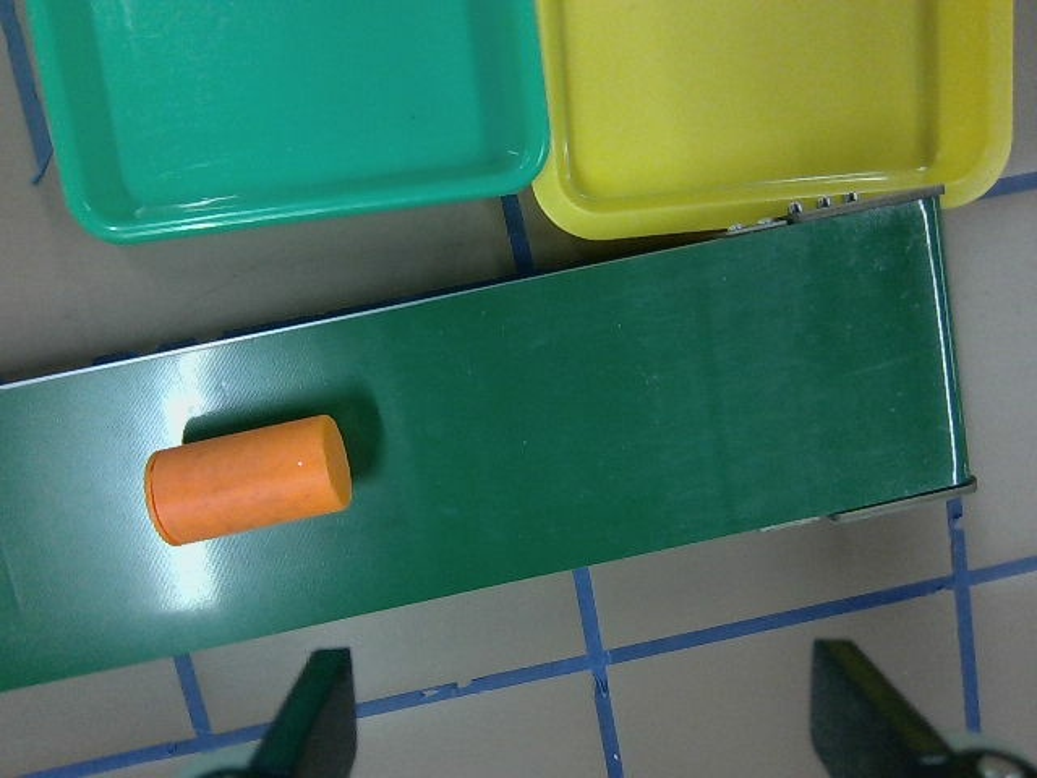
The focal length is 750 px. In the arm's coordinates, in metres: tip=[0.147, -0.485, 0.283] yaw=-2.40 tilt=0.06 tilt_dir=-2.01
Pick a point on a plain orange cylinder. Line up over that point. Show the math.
Plain orange cylinder: pixel (279, 474)
Spot straight below the gripper: (522, 468)
Error right in the image ≈ -0.110 m
Error up in the image ≈ 0.007 m
Image right, in the arm's axes = (cos(yaw), sin(yaw)) = (cos(-2.40), sin(-2.40)) = (-0.737, -0.675)
Image up, in the arm's axes = (-sin(yaw), cos(yaw)) = (0.675, -0.737)
Move = error right · image right + error up · image up = -0.110 · (-0.737, -0.675) + 0.007 · (0.675, -0.737) = (0.086, 0.069) m
Target = tip + move = (0.147, -0.485) + (0.086, 0.069) = (0.233, -0.416) m
Distance to move = √(0.086² + 0.069²) = 0.110 m
Lined up before the move (within 0.02 m)? 0.110 ≥ 0.02, so no
